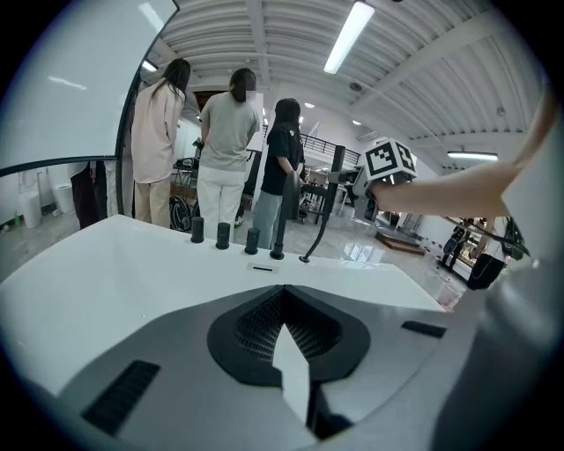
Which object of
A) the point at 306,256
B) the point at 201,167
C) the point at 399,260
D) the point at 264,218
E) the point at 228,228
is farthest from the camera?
the point at 399,260

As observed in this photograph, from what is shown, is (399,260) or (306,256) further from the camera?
(399,260)

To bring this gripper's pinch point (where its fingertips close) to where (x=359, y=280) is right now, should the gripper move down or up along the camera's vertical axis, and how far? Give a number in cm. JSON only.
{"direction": "down", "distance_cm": 18.3}

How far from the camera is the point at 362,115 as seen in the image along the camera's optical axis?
6.925 feet

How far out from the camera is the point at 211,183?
823 millimetres

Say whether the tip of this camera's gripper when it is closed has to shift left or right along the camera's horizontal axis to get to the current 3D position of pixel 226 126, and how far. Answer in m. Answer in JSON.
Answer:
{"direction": "left", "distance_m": 0.352}

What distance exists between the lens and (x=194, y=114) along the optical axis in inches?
129.57

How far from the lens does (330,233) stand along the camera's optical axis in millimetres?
2587

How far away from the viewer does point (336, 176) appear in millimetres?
300

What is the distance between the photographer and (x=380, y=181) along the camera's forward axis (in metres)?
0.215

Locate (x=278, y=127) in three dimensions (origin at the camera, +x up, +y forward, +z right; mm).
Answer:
(657, 794, -18)

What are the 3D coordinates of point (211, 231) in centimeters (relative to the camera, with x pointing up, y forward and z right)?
(-6.3, 95.7, -54.6)

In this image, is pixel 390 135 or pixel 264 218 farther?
pixel 390 135

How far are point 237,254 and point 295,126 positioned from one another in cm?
97.0

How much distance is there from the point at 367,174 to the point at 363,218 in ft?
0.286

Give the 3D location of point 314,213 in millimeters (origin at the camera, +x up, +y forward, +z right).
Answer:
(194, 2663, 665)

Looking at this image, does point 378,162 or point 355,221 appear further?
point 355,221

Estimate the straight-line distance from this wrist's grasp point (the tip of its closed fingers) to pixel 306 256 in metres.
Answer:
0.388

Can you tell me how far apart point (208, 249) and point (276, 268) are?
0.771ft

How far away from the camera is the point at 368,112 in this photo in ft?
6.680

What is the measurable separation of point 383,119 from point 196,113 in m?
5.422

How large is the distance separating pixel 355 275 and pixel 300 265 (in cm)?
24.4

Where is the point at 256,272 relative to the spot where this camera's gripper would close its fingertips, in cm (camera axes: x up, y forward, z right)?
(-11.4, 31.7, -9.1)

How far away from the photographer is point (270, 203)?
3.459ft

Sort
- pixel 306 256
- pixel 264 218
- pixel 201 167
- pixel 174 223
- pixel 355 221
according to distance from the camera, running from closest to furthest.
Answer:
pixel 306 256 < pixel 201 167 < pixel 264 218 < pixel 174 223 < pixel 355 221

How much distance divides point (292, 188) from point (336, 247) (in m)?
2.106

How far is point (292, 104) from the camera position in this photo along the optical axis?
79.3 centimetres
